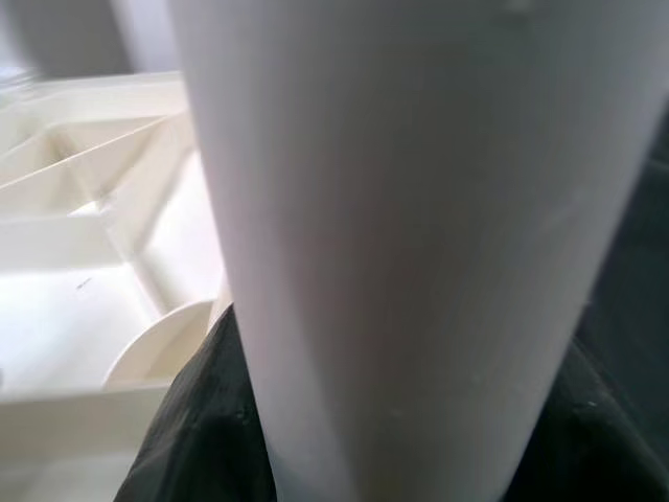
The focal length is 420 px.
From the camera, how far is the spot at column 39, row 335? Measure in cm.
Around 22.5 centimetres
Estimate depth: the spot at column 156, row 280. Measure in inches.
Around 10.0 inches
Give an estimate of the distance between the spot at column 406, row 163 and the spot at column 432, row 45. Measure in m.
Around 0.012 metres
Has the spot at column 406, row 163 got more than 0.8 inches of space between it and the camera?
Yes
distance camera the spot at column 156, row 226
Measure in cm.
Around 30.7 centimetres
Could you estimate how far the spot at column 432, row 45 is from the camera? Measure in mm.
Around 41 millimetres
